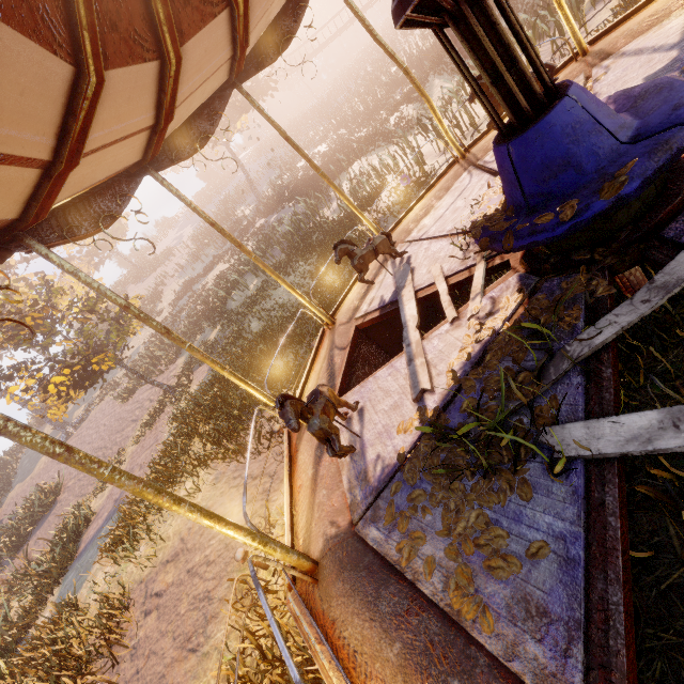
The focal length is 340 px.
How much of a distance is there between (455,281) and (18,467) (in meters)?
40.6

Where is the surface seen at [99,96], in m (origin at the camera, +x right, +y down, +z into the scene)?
(-1.86, -1.88, 2.63)

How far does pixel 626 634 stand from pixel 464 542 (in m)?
0.76

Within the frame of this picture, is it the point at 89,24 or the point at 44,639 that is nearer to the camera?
the point at 89,24

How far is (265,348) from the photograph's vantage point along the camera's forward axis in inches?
406

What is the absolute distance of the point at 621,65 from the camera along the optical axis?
4.07 metres

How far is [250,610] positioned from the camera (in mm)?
4230

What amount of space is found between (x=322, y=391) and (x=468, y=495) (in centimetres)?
157

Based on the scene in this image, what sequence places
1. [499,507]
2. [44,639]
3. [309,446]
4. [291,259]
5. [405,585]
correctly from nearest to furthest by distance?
[499,507] → [405,585] → [309,446] → [44,639] → [291,259]

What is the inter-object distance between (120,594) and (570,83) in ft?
29.2

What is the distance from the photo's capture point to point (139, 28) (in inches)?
111

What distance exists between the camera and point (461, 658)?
66.0 inches

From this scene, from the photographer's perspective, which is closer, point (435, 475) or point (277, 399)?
point (435, 475)

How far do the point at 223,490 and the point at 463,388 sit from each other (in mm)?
5580

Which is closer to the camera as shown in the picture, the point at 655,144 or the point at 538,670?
the point at 538,670

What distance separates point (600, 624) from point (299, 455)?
294cm

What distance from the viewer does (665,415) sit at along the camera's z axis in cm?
166

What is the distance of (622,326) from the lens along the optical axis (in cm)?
208

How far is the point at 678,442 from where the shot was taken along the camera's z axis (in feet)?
5.13

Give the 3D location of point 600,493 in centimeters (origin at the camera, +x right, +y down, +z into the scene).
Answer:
(129, 76, 171)

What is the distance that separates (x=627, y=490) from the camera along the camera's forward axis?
2068mm

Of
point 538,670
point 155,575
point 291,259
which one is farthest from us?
point 291,259

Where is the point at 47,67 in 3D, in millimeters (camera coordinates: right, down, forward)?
(-1843, -1716, 2141)
